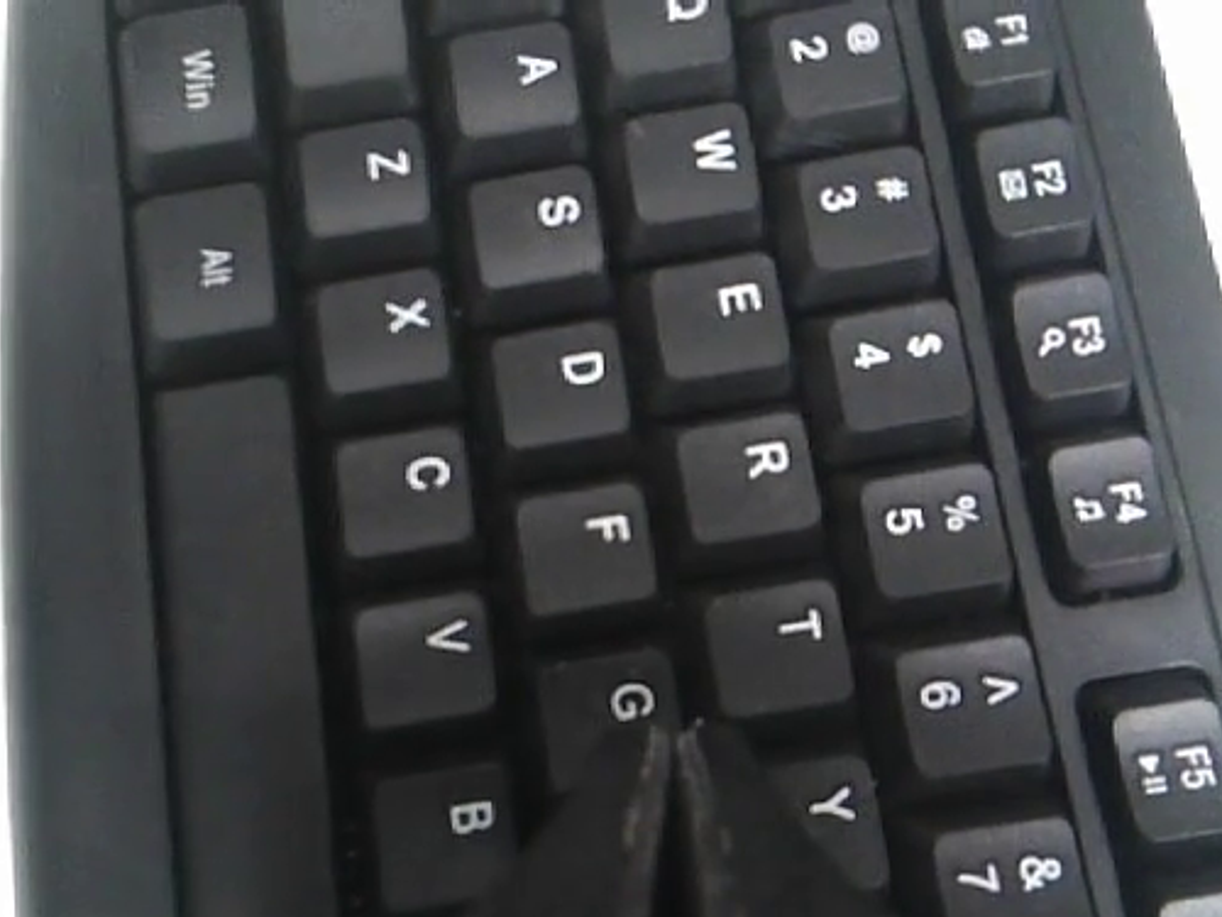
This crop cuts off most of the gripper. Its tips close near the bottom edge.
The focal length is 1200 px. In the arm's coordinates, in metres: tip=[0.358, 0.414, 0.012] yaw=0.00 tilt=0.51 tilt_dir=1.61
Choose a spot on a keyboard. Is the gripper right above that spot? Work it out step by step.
Keyboard: at (514, 380)
Where the gripper would land: (671, 868)
Offset right in the picture: about -0.018 m
Offset up in the picture: about 0.053 m
Picture right, in the arm's axes = (cos(yaw), sin(yaw)) = (cos(0.00), sin(0.00)) = (1.000, 0.000)
Picture up, in the arm's axes = (-sin(yaw), cos(yaw)) = (0.000, 1.000)
Move = offset right * picture right + offset up * picture up = -0.018 * (1.000, 0.000) + 0.053 * (0.000, 1.000) = (-0.018, 0.053) m
Target = tip + move = (0.358, 0.414) + (-0.018, 0.053) = (0.340, 0.467) m
Distance to move = sqrt((-0.018)^2 + 0.053^2) = 0.056 m
Lined up (within 0.02 m)? 0.056 >= 0.02, so no
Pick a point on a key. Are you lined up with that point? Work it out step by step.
Key: at (204, 243)
Where the gripper would land: (671, 868)
Offset right in the picture: about -0.055 m
Offset up in the picture: about 0.070 m
Picture right, in the arm's axes = (cos(yaw), sin(yaw)) = (cos(0.00), sin(0.00)) = (1.000, 0.000)
Picture up, in the arm's axes = (-sin(yaw), cos(yaw)) = (0.000, 1.000)
Move = offset right * picture right + offset up * picture up = -0.055 * (1.000, 0.000) + 0.070 * (0.000, 1.000) = (-0.055, 0.070) m
Target = tip + move = (0.358, 0.414) + (-0.055, 0.070) = (0.303, 0.484) m
Distance to move = sqrt((-0.055)^2 + 0.070^2) = 0.089 m
Lined up (within 0.02 m)? 0.089 >= 0.02, so no
